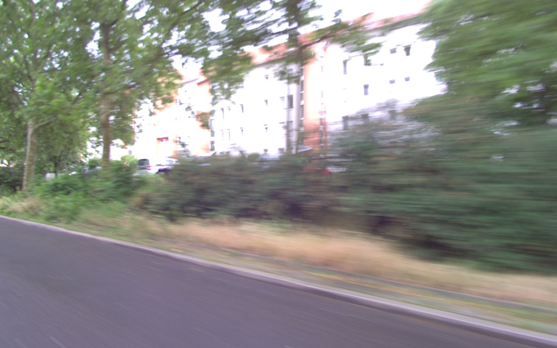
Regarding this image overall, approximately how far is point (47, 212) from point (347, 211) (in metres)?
9.63

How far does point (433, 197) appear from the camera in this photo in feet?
16.2

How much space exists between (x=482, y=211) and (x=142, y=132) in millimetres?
17466

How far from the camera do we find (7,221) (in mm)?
12191

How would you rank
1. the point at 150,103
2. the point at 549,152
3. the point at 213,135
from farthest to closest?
the point at 213,135, the point at 150,103, the point at 549,152

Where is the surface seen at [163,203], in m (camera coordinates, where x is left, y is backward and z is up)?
(2.68, -8.46, -0.66)

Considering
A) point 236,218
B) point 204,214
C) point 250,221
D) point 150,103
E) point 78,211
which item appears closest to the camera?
point 236,218

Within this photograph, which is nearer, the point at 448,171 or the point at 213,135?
the point at 448,171

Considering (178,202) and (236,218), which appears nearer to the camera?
(236,218)

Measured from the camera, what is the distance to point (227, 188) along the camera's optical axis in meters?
7.19

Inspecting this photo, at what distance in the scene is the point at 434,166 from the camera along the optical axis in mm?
5303

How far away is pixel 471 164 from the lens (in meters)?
4.74

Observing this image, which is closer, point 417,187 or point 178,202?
point 417,187

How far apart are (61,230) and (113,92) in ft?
15.6

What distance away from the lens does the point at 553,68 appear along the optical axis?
199 inches

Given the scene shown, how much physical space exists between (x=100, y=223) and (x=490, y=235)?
28.7 ft

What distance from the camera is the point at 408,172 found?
220 inches

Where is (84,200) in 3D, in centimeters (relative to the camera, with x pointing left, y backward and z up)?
(615, -1131, -80)

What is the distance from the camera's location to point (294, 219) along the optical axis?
6.97 metres

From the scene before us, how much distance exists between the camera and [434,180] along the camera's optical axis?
477cm

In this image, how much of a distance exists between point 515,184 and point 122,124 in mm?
12923

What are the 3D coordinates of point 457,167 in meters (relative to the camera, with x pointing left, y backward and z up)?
(-2.65, -5.66, 0.09)

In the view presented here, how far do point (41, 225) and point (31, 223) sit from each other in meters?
0.98
